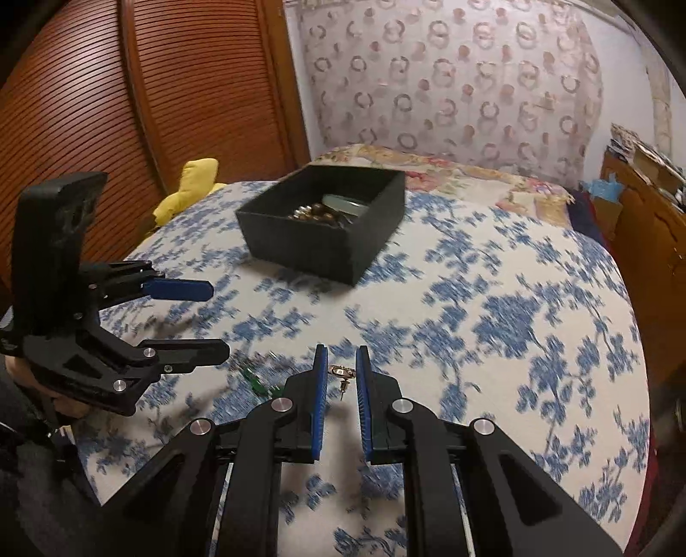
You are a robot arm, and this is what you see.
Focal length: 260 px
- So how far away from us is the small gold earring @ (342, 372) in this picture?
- 5.1 inches.
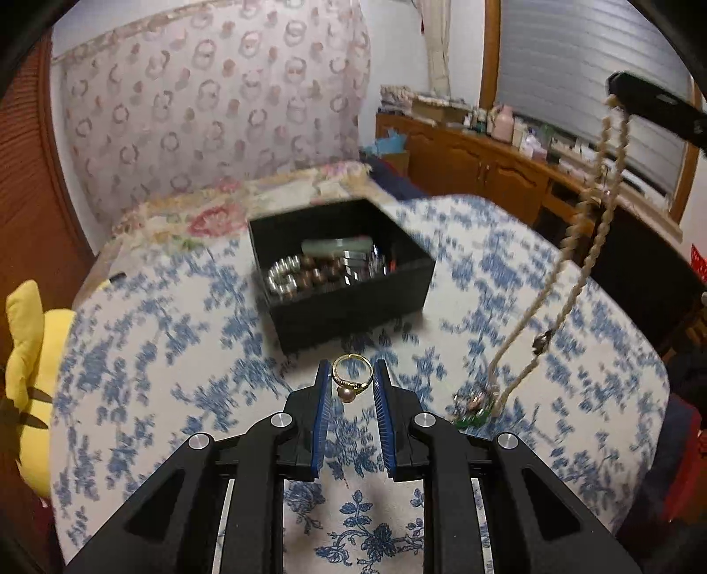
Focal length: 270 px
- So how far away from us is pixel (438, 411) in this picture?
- 6.6 inches.
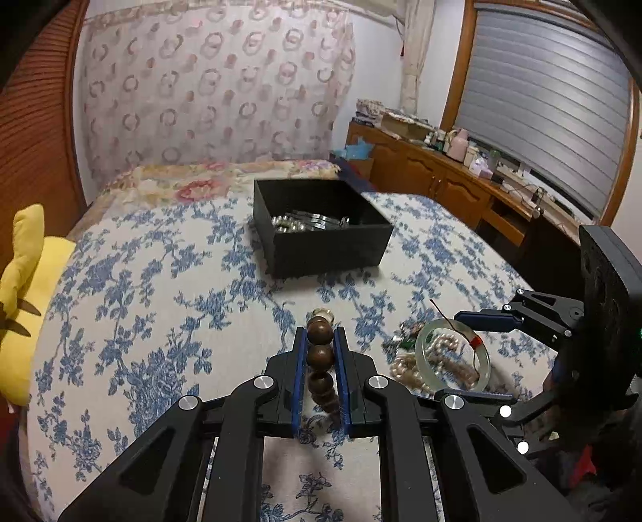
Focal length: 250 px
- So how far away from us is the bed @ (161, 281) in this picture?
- 8.3 inches.
